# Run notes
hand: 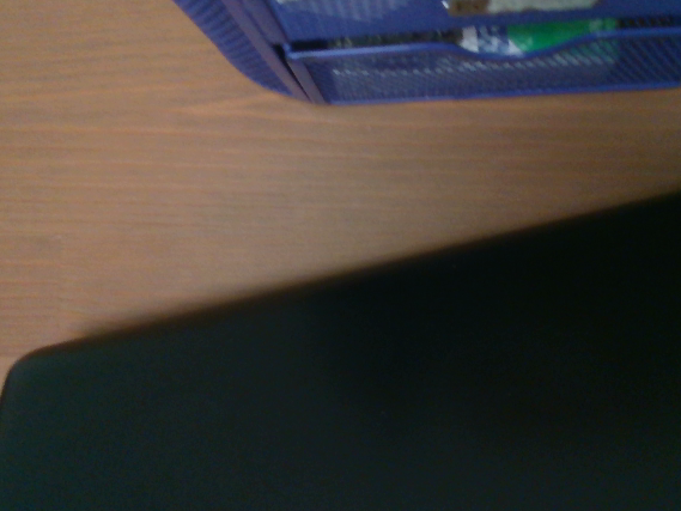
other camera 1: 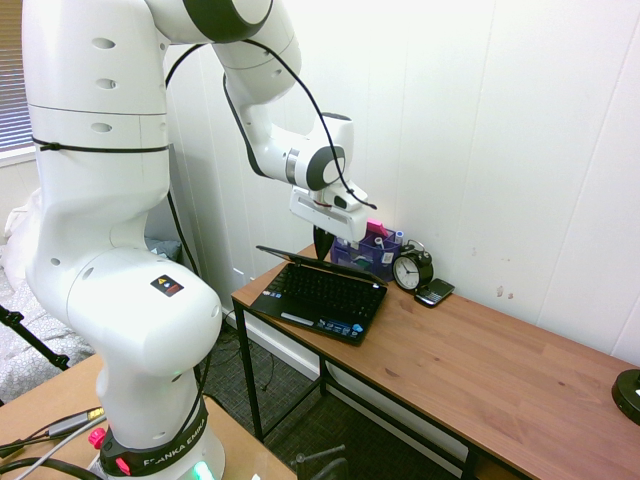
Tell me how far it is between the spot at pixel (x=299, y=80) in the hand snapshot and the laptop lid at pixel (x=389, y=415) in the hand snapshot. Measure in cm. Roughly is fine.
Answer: 11cm.
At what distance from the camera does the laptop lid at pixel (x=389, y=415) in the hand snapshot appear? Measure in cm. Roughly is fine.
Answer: 22cm.
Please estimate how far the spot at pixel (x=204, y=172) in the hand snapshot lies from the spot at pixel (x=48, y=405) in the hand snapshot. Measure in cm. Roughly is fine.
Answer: 10cm.
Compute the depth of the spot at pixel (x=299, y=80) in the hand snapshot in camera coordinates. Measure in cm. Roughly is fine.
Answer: 24cm.
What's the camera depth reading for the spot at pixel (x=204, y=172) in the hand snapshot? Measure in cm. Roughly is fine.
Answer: 28cm.
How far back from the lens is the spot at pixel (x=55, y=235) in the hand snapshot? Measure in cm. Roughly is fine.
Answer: 28cm.
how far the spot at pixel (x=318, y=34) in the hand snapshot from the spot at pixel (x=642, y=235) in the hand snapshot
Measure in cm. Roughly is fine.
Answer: 12cm.
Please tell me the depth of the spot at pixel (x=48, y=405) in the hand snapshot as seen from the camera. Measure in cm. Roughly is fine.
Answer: 25cm.
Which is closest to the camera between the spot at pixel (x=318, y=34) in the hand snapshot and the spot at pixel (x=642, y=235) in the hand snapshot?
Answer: The spot at pixel (x=318, y=34) in the hand snapshot.
